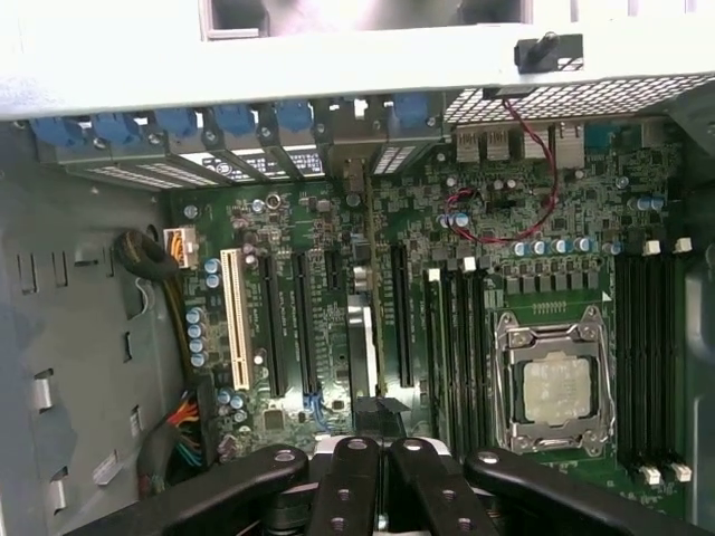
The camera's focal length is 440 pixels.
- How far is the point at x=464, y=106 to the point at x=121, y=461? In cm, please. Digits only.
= 23
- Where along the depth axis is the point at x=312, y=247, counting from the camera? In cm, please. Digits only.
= 27
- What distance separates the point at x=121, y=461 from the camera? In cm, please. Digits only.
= 20
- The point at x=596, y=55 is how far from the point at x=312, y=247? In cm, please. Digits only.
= 19
